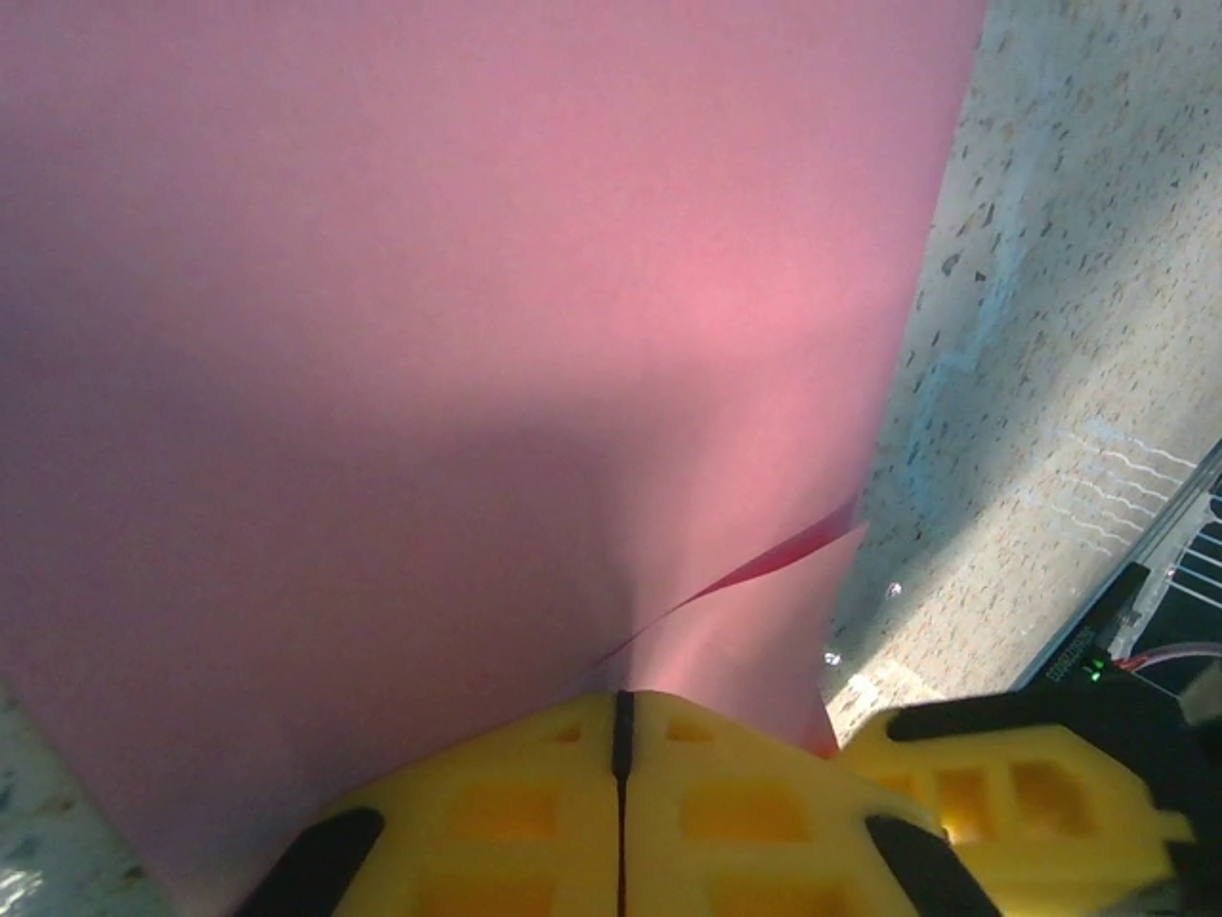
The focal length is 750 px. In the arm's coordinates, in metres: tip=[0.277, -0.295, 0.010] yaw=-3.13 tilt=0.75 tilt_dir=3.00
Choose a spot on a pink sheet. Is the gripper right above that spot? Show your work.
Pink sheet: at (440, 333)
Spot straight below the gripper: (609, 719)
Gap right in the image ≈ -0.016 m
Gap up in the image ≈ 0.057 m
Image right, in the arm's axes = (cos(yaw), sin(yaw)) = (cos(-3.13), sin(-3.13)) = (-1.000, -0.012)
Image up, in the arm's axes = (-sin(yaw), cos(yaw)) = (0.012, -1.000)
Move = gap right * image right + gap up * image up = -0.016 * (-1.000, -0.012) + 0.057 * (0.012, -1.000) = (0.017, -0.057) m
Target = tip + move = (0.277, -0.295) + (0.017, -0.057) = (0.294, -0.352) m
Distance to move = sqrt(0.017^2 + (-0.057)^2) = 0.059 m
Lined up (within 0.02 m)? 0.059 >= 0.02, so no
